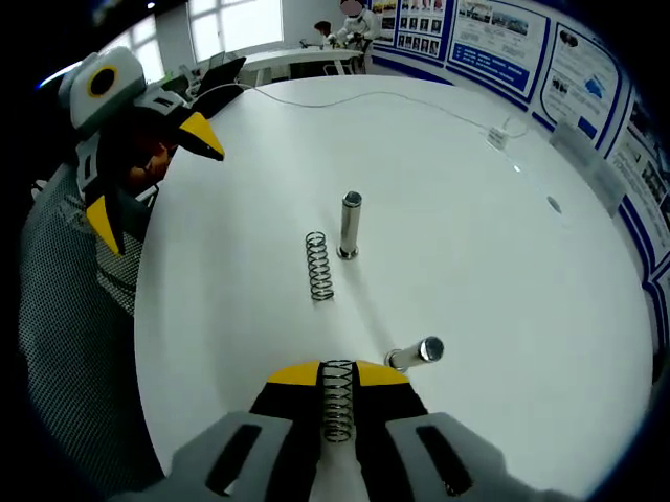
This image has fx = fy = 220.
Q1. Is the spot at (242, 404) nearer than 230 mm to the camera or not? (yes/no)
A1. Yes

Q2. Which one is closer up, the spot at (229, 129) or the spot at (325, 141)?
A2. The spot at (325, 141)

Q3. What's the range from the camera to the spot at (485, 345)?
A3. 135 mm

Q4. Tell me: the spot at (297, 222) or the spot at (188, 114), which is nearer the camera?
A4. The spot at (188, 114)

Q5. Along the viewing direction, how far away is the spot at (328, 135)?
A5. 280 mm

